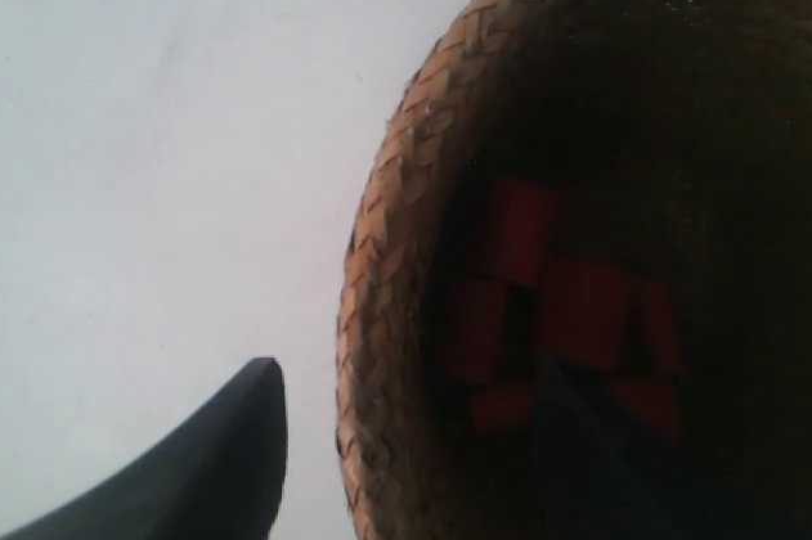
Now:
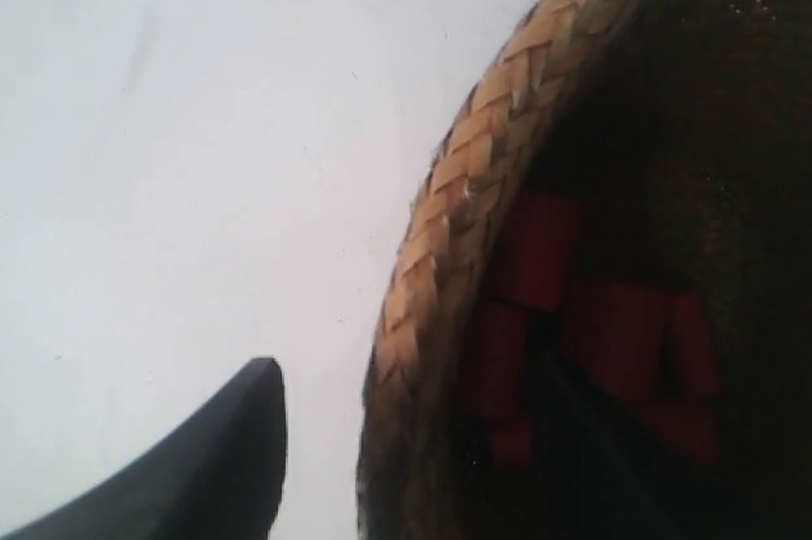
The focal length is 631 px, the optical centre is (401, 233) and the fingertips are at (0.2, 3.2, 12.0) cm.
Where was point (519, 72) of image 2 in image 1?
[472, 25]
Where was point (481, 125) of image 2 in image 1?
[442, 61]
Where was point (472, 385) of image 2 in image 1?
[456, 353]
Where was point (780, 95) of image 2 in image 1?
[726, 95]
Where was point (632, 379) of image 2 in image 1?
[601, 352]
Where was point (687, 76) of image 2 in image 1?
[646, 79]
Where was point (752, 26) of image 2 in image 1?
[690, 25]
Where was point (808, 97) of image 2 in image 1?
[749, 95]
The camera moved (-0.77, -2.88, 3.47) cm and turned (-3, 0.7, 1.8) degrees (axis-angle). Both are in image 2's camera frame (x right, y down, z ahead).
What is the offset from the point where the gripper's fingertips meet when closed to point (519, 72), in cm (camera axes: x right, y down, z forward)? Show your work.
Same point in image 1: (472, 25)
Lens distortion: small
Corrected for the turn = (472, 25) rotated by (3, -0.7, -1.8) degrees = (458, -14)
Parallax in y = -14 - 72 = -86 px
Pixels from centre = -14 - 233 = -247 px
Depth = (focal length * move down - pixels from centre * move ahead) / parallax = (631 * (-2.88) - (-247) * 3.47) / (-86) = (-1817.28 - (-857.09)) / (-86) = -960.19 / (-86) = 11.2 cm
Right of the camera = (x - centre x) * depth / focal length = (519 - 401) * 11.2 / 631 = 2.1 cm
Down from the camera = (y - centre y) * depth / focal length = (72 - 233) * 11.2 / 631 = -2.9 cm
From the fingertips = (right, down, depth) - fingertips = (2.1, -2.9, 11.2) - (0.2, 3.2, 12.0) = (1.9, -6.1, -0.8) cm
Is that point where the fingertips would close? no
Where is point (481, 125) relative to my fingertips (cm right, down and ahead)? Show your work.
Same point in image 1: (442, 61)
Lens distortion: small
Corrected for the turn = (442, 61) rotated by (3, -0.7, -1.8) degrees = (429, 24)
Parallax in y = 24 - 125 = -101 px
Pixels from centre = 24 - 233 = -209 px
Depth = (focal length * move down - pixels from centre * move ahead) / parallax = (631 * (-2.88) - (-209) * 3.47) / (-101) = (-1817.28 - (-725.23)) / (-101) = -1092.05 / (-101) = 10.8 cm
Right of the camera = (x - centre x) * depth / focal length = (481 - 401) * 10.8 / 631 = 1.4 cm
Down from the camera = (y - centre y) * depth / focal length = (125 - 233) * 10.8 / 631 = -1.8 cm
From the fingertips = (right, down, depth) - fingertips = (1.4, -1.8, 10.8) - (0.2, 3.2, 12.0) = (1.2, -5.0, -1.2) cm
Is that point where the fingertips would close? no
